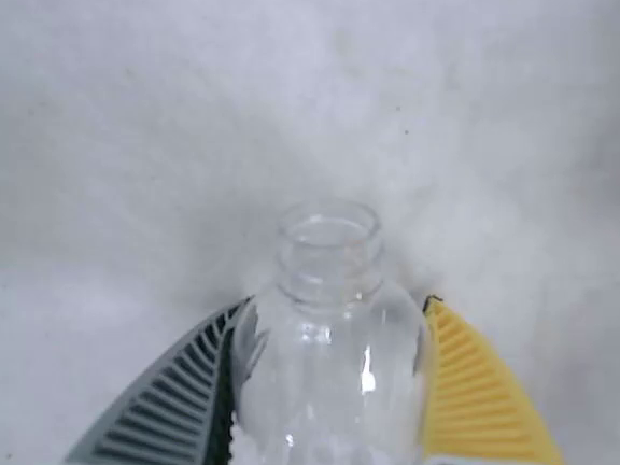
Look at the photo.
how far past the spot at pixel 106,440 is the spot at pixel 592,98, depth-wise
No need to be exact.
0.03 m.
What's the camera depth reading for the open bottle at 330,351? No need to be exact.
0.10 m.
Does the spot at pixel 335,108 fall at a range of less than 0.05 m from the camera?
No.
I'd like the distance from the camera to the spot at pixel 469,291. No need to be exact.
0.13 m.
What's the camera's distance to the spot at pixel 46,170? No need to be exact.
0.12 m.
How far into the scene is the spot at pixel 328,58, counting from the camera? No need to be exact.
0.11 m.
From this vantage point, how far off is the spot at pixel 79,290? No need to be exact.
0.13 m.
